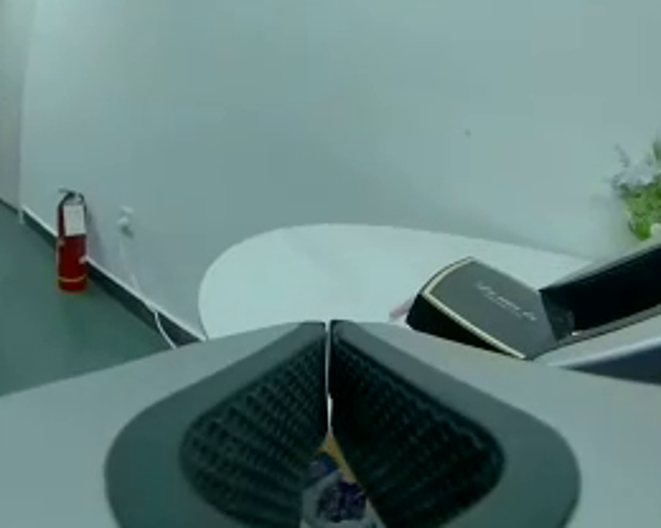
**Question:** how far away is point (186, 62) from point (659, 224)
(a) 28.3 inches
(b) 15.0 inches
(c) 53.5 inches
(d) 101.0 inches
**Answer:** (c) 53.5 inches

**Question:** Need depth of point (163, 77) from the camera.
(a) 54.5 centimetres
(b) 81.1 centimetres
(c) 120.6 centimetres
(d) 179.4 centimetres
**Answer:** (c) 120.6 centimetres

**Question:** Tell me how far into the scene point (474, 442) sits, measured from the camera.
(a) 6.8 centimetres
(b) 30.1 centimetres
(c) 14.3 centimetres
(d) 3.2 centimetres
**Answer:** (a) 6.8 centimetres

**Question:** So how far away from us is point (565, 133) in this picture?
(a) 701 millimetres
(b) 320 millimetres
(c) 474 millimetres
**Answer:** (a) 701 millimetres

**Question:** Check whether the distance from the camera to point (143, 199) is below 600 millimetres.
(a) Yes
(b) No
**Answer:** (b) No

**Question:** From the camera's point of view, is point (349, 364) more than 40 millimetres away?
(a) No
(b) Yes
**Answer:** (b) Yes

